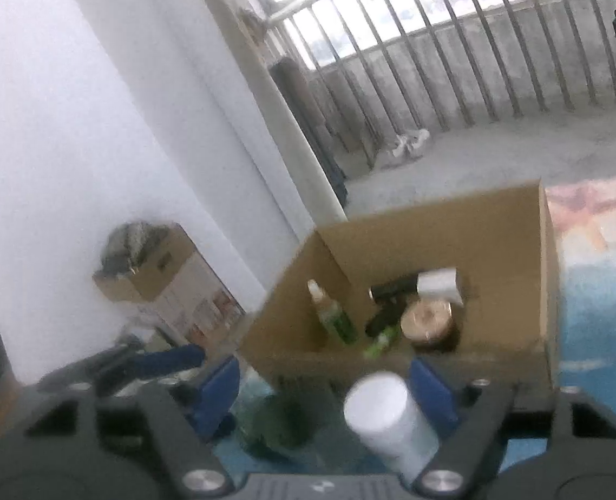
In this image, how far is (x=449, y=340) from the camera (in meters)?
0.426

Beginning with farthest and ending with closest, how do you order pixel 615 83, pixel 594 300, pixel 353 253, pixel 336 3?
1. pixel 336 3
2. pixel 615 83
3. pixel 353 253
4. pixel 594 300

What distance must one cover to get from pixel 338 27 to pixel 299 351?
7.446 feet

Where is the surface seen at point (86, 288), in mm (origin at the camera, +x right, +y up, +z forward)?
(-1040, -166, 1702)

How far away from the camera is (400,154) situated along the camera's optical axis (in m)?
2.262

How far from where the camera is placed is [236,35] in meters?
1.303

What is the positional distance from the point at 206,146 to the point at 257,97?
0.847 ft

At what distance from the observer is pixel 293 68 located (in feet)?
6.058

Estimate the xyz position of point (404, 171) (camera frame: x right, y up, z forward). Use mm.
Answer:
(523, 436, 2156)

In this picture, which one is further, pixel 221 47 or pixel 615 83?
pixel 615 83

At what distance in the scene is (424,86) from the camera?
2232 millimetres

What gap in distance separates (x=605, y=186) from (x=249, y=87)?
1162 millimetres

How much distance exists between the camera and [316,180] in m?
1.631

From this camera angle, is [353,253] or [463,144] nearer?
[353,253]

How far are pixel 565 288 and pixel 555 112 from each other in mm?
1922

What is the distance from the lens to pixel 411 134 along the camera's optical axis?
7.554ft

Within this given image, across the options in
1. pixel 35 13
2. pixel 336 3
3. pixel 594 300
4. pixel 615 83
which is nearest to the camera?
pixel 594 300

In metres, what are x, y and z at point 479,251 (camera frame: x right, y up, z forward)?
(0.214, 0.001, 0.477)

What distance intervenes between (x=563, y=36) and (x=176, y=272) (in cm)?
219.1

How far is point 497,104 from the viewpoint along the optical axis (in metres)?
2.070

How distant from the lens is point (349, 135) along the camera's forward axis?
2.650 meters

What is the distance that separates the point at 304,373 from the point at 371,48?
229.8cm

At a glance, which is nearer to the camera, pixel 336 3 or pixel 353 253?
pixel 353 253
